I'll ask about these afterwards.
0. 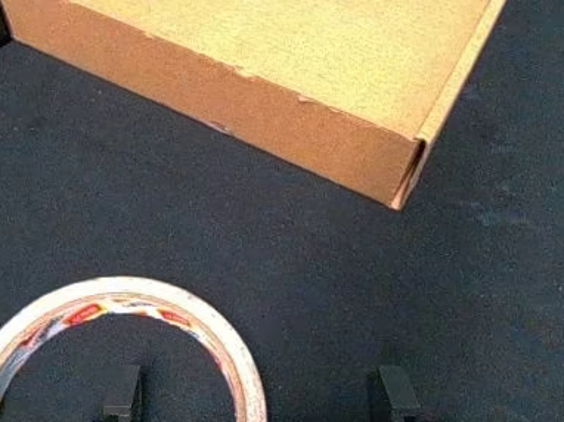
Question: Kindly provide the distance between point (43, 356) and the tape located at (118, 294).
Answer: About 0.031m.

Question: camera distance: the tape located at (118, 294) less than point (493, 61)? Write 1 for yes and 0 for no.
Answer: 1

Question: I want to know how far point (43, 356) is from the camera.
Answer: About 0.185m.

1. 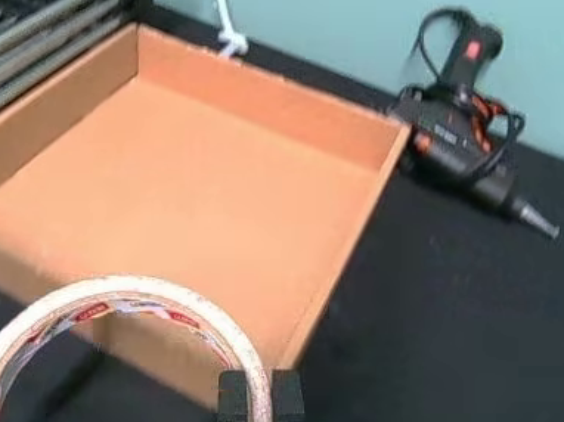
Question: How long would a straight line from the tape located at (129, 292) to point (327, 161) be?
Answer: About 0.216m.

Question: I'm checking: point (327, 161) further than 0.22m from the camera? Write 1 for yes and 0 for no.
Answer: 1

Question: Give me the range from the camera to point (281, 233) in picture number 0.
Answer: About 0.218m.

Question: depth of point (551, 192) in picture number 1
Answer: About 0.396m.

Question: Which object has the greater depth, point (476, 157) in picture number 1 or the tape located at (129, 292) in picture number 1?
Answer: Point (476, 157) in picture number 1.

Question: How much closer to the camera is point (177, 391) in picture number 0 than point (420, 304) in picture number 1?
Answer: 0.130m.

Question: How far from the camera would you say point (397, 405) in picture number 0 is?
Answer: About 0.166m.

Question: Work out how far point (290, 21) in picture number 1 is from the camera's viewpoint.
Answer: About 0.467m.

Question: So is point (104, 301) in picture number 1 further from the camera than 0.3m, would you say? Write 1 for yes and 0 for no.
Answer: 0

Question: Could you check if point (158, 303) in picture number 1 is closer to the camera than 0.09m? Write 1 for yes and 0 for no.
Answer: 0

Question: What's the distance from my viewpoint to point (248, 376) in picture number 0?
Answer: About 0.180m.

